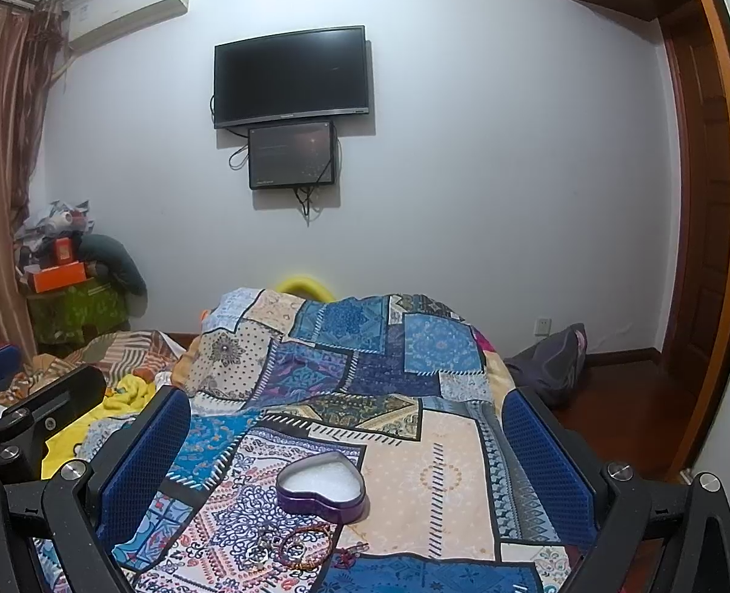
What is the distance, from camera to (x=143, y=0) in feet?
4.171

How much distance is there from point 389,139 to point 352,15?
673 millimetres

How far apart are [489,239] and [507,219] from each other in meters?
0.132

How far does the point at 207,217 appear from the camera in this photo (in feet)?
5.641

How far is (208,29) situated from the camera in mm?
1454

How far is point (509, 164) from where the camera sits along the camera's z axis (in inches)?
62.42

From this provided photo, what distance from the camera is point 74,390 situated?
0.113 meters

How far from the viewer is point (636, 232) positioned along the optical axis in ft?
5.332

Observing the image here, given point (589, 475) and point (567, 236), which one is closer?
point (589, 475)

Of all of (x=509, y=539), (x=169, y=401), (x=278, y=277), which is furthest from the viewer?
(x=278, y=277)

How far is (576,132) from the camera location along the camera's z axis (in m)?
1.517

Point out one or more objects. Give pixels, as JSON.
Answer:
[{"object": "red beaded bracelet", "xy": [308, 543]}]

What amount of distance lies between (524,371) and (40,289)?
7.435 ft

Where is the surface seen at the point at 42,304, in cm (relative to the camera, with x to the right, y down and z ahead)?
(-162.3, 5.3, 136.9)

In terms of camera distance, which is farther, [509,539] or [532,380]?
[532,380]

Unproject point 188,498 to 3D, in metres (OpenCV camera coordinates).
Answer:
(-0.206, 0.244, 0.363)

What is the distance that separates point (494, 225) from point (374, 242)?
1.878 ft

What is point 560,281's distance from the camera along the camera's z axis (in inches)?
68.02
